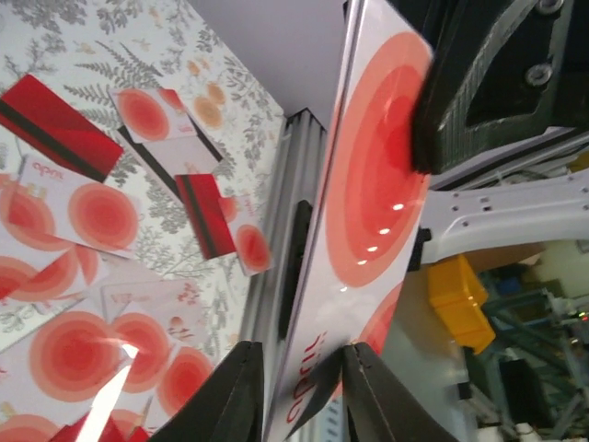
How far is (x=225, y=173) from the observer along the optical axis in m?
0.439

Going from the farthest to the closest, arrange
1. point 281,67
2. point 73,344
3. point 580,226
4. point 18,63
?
1. point 281,67
2. point 580,226
3. point 18,63
4. point 73,344

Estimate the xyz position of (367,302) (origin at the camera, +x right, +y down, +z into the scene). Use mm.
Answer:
(17, 19, 94)

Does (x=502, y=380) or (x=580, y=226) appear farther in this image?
(x=502, y=380)

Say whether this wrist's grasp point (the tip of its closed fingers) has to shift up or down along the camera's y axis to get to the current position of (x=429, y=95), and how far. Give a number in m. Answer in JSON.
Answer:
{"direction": "up", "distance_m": 0.062}

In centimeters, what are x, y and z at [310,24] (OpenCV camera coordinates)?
(2.4, -28.5, 57.5)

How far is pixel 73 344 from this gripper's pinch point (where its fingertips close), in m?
0.211

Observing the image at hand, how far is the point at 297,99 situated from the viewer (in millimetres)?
668

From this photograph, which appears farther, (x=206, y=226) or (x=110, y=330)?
(x=206, y=226)

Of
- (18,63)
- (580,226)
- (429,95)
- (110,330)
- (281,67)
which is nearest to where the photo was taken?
(429,95)

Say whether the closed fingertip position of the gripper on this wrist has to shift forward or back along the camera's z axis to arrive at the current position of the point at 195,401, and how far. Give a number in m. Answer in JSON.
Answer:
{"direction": "back", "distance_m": 0.030}

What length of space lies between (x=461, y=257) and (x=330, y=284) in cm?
83.2

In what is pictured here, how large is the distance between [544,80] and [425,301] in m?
0.718

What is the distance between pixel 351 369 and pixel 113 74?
1.211 ft

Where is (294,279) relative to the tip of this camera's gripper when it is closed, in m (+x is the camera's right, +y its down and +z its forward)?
(-0.002, 0.034, 0.370)

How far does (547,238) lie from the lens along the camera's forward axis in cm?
38.0

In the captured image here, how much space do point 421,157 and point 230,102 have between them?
0.445 metres

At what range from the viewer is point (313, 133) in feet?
2.169

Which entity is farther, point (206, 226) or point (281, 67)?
point (281, 67)

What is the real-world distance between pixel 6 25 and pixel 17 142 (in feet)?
0.325

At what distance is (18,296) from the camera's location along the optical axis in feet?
0.764

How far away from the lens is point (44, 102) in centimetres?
29.5

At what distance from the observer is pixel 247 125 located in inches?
20.15

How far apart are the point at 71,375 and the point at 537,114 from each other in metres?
0.273

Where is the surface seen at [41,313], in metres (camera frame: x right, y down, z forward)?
(-0.153, 0.056, 0.241)

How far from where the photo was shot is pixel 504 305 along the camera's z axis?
326.3 centimetres

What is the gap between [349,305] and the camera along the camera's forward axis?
8.8 centimetres
